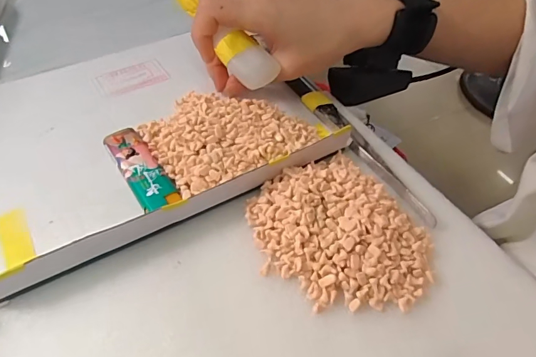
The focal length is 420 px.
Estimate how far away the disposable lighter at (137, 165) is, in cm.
27.2
